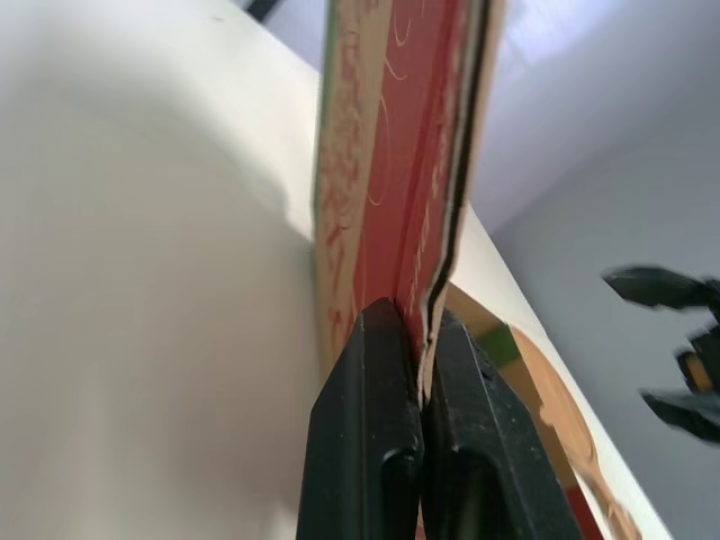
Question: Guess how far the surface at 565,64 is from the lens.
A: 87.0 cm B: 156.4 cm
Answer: A: 87.0 cm

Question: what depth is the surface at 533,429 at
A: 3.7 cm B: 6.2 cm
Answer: B: 6.2 cm

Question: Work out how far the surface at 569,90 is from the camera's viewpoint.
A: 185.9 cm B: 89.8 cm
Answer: B: 89.8 cm

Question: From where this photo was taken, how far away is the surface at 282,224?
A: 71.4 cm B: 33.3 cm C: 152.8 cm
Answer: B: 33.3 cm

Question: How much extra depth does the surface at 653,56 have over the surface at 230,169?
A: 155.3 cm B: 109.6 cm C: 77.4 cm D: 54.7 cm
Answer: D: 54.7 cm

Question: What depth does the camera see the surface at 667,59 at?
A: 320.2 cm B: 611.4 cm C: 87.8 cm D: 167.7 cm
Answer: C: 87.8 cm

